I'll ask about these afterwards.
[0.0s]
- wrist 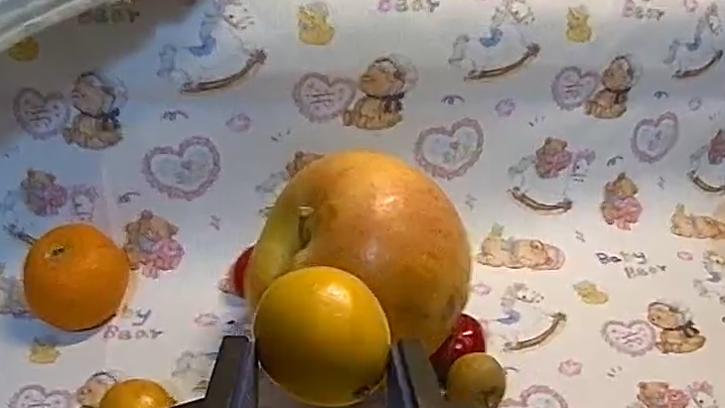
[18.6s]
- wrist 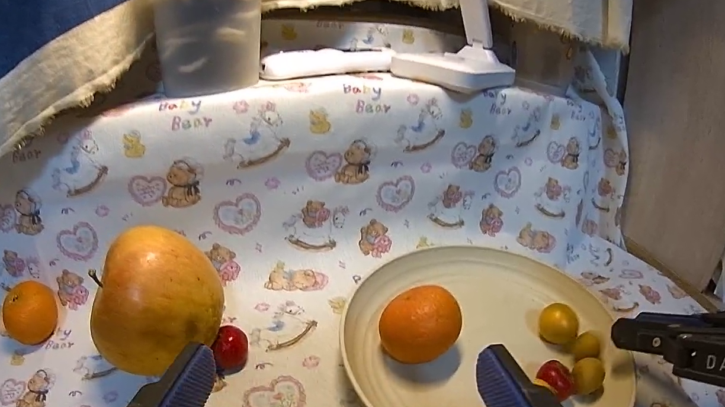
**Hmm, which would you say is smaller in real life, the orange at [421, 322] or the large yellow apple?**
The orange

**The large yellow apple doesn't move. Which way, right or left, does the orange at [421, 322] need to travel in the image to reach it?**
Left

